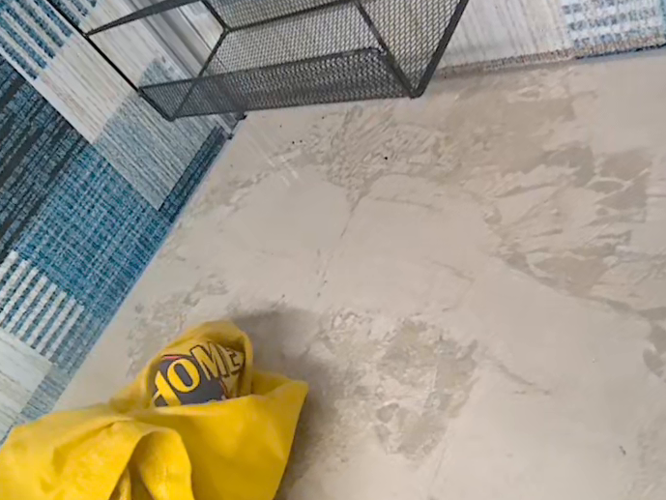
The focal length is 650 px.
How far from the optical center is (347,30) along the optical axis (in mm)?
611

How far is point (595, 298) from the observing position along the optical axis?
0.375 m

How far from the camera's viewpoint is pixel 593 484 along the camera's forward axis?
31.5 cm

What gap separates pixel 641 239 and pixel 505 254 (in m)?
0.080

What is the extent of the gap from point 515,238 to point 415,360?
0.099m

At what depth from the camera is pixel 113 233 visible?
0.756m

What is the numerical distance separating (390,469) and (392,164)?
0.844 ft

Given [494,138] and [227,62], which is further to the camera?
[227,62]

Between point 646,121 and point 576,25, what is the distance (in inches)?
4.54

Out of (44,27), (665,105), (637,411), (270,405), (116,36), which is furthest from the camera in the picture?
(116,36)

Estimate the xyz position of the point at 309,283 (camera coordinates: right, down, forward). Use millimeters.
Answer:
(-20, 27, 524)

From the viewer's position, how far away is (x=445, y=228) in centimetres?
47.4

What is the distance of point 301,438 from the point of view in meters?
0.432

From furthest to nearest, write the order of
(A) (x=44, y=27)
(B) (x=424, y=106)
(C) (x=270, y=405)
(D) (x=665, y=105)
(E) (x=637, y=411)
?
(A) (x=44, y=27)
(B) (x=424, y=106)
(D) (x=665, y=105)
(C) (x=270, y=405)
(E) (x=637, y=411)

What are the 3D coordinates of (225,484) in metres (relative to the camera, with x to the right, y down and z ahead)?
(-0.058, 0.118, 0.339)

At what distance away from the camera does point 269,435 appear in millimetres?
355

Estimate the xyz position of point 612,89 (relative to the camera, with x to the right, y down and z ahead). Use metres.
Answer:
(0.187, -0.100, 0.466)

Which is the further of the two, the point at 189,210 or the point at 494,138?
the point at 189,210

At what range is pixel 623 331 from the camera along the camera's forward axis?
1.163 feet

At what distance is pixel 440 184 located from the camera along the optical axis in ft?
1.662

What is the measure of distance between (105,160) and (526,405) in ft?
1.844

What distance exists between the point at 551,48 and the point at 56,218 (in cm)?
52.0

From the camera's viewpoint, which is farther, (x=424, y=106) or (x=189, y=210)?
(x=189, y=210)
